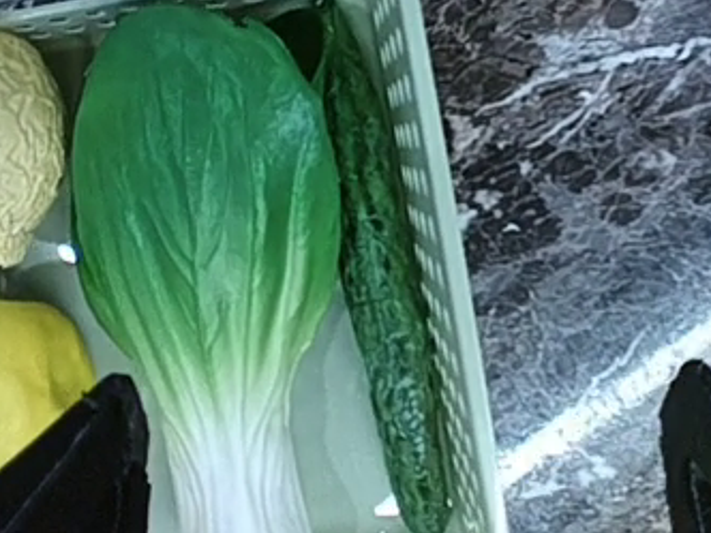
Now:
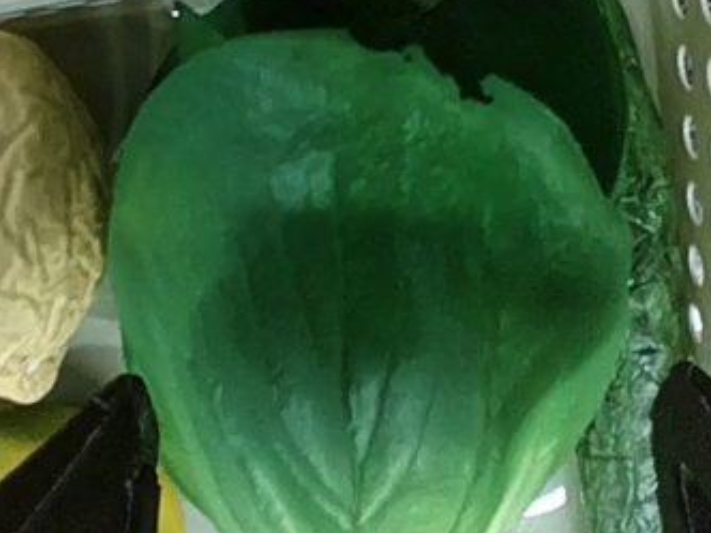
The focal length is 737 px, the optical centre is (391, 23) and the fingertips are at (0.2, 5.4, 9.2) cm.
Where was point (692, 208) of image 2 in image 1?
[397, 140]
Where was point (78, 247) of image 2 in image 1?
[53, 148]
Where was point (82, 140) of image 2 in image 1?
[60, 97]
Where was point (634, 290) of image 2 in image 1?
[361, 183]
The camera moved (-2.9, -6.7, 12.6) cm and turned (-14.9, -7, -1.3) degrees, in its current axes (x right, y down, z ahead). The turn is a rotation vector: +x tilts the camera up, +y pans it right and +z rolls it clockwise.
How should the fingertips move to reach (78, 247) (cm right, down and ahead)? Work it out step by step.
Same point in image 1: (53, 148)
Lens distortion: noticeable, but triangulation still works here
Corrected for the turn = (53, 148) rotated by (14.9, 7, 1.3) degrees = (159, -53)
Shift in y = -53 - 247 = -300 px
Pixels from centre = -53 - 23 = -76 px
Depth = (focal length * move down - pixels from centre * move ahead) / shift = (737 * (-6.7) - (-76) * 12.6) / (-300) = (-4937.9 - (-957.6)) / (-300) = -3980.3 / (-300) = 13.3 cm
Right of the camera ≈ -6.2 cm
Down from the camera ≈ 4.4 cm
From the fingertips = (right, down, depth) - fingertips = (-6.2, 4.4, 13.3) - (0.2, 5.4, 9.2) = (-6.4, -1.0, 4.1) cm
Between the fingers? no
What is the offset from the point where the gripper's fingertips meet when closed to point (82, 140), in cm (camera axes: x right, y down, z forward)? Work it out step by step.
Same point in image 1: (60, 97)
Lens distortion: noticeable, but triangulation still works here
Corrected for the turn = (60, 97) rotated by (14.9, 7, 1.3) degrees = (162, -101)
Shift in y = -101 - 140 = -241 px
Pixels from centre = -101 - 23 = -124 px
Depth = (focal length * move down - pixels from centre * move ahead) / shift = (737 * (-6.7) - (-124) * 12.6) / (-241) = (-4937.9 - (-1562.4)) / (-241) = -3375.5 / (-241) = 14.0 cm
Right of the camera ≈ -6.3 cm
Down from the camera ≈ 2.4 cm
From the fingertips = (right, down, depth) - fingertips = (-6.3, 2.4, 14.0) - (0.2, 5.4, 9.2) = (-6.5, -3.0, 4.8) cm
Between the fingers? no
